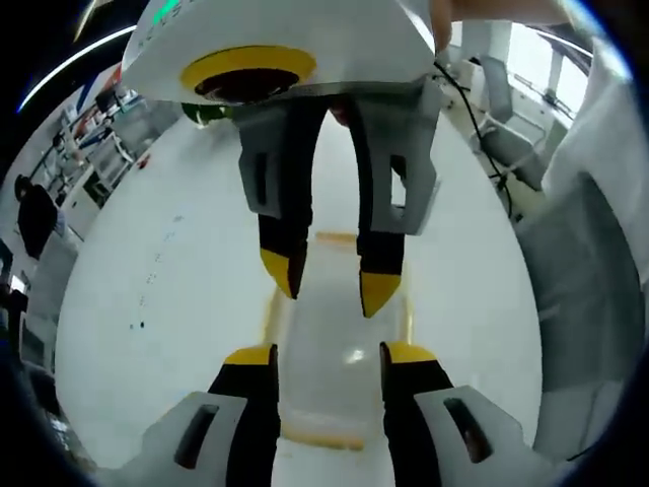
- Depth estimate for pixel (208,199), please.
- roughly 35.7 cm
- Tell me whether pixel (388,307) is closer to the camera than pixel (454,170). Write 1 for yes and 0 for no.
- 1
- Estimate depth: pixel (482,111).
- roughly 214.5 cm
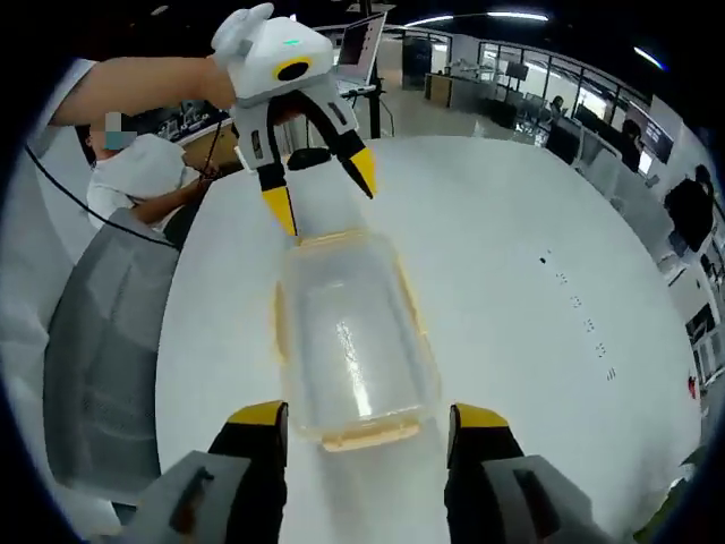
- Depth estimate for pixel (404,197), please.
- roughly 38.4 cm
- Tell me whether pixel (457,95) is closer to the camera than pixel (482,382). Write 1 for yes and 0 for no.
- 0
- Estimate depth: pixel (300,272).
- roughly 30.2 cm
